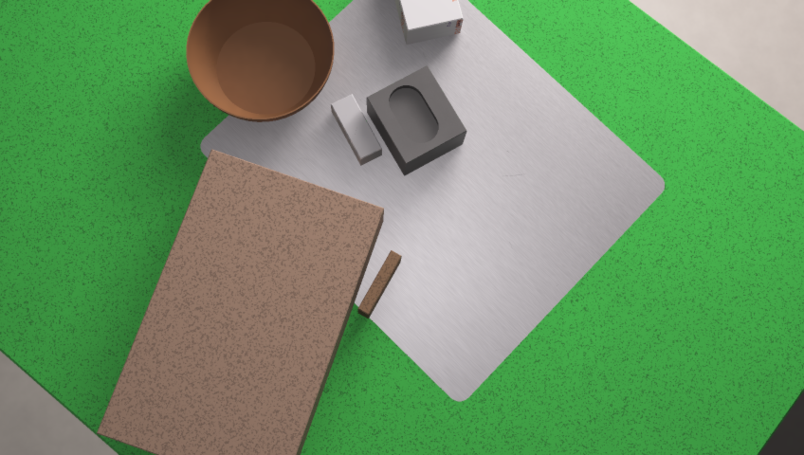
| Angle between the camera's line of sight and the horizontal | 78 degrees |
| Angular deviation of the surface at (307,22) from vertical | 29 degrees |
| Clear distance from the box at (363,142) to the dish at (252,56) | 1.4 cm |
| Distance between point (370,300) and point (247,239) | 10.9 cm |
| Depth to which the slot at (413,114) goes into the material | 0.6 cm |
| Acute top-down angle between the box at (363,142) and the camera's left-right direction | 62 degrees |
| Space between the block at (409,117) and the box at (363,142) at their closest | 0.7 cm |
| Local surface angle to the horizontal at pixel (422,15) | 0 degrees |
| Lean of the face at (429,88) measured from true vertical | 90 degrees |
